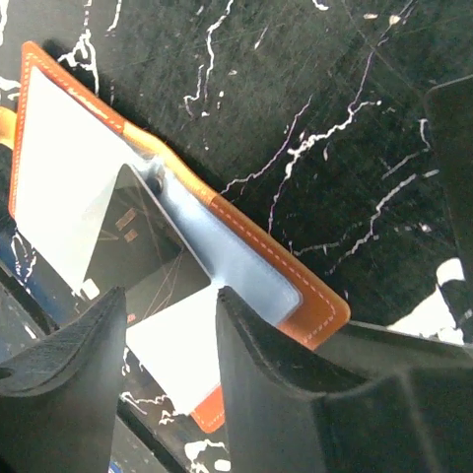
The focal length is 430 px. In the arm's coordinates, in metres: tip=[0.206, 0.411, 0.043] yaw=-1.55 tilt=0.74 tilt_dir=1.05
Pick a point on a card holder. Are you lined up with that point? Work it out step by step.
Card holder: pixel (251, 265)
Going straight down, the gripper lands at: (192, 277)
Gap right in the image ≈ 0.023 m
Gap up in the image ≈ 0.014 m
Image right, in the arm's axes = (cos(yaw), sin(yaw)) = (cos(-1.55), sin(-1.55)) = (0.021, -1.000)
Image up, in the arm's axes = (-sin(yaw), cos(yaw)) = (1.000, 0.021)
Move = gap right × image right + gap up × image up = 0.023 × (0.021, -1.000) + 0.014 × (1.000, 0.021) = (0.014, -0.023) m
Goal = tip + move = (0.206, 0.411) + (0.014, -0.023) = (0.220, 0.388) m
Length of the move = √(0.014² + (-0.023)²) = 0.027 m
Lined up (within 0.02 m)? 0.027 ≥ 0.02, so no
